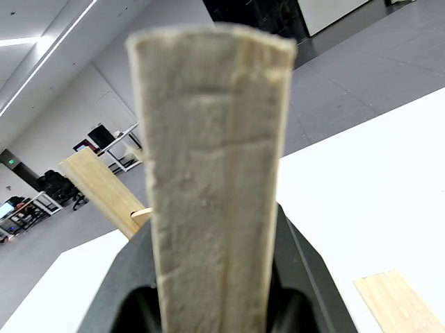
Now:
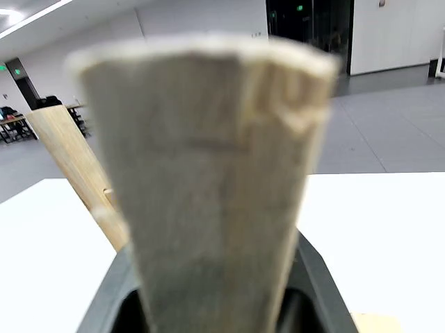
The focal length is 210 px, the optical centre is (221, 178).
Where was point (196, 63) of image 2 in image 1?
moved
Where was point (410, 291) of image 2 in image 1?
[411, 237]
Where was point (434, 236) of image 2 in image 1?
[421, 171]
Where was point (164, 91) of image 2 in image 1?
moved
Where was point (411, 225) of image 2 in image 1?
[395, 169]
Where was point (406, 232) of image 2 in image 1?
[392, 177]
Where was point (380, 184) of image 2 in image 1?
[356, 138]
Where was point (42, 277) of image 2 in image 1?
out of view
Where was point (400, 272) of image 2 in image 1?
[396, 221]
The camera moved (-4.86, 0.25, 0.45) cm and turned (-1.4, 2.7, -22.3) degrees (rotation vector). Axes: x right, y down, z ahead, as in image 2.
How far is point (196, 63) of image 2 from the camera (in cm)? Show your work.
Match in image 1: it moved, so can't triangulate
Depth by eye ≈ 4.0 cm
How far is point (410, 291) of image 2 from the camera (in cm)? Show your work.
Match in image 1: (411, 237)
Lens distortion: small
Corrected for the turn = (411, 237) rotated by (1.4, -2.7, 22.3) degrees = (359, 292)
Disparity in x = 359 − 410 = -51 px
Pixels from centre = 359 − 221 = 138 px
Depth = (focal length × move right − pixels from centre × move ahead) ÷ disparity = (210 × (-4.86) − 138 × 0.45) ÷ (-51) = (-1020.6 − 62.1) ÷ (-51) = -1082.7 ÷ (-51) = 21.2 cm
